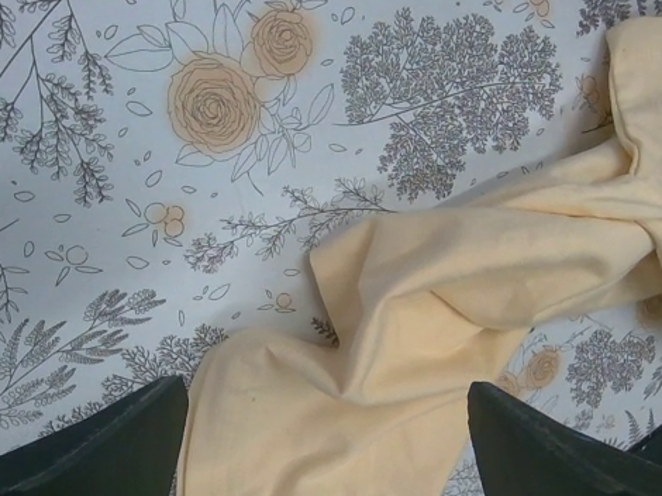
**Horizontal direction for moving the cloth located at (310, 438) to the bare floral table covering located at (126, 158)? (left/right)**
left

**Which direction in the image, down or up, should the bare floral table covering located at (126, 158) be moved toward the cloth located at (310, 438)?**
down

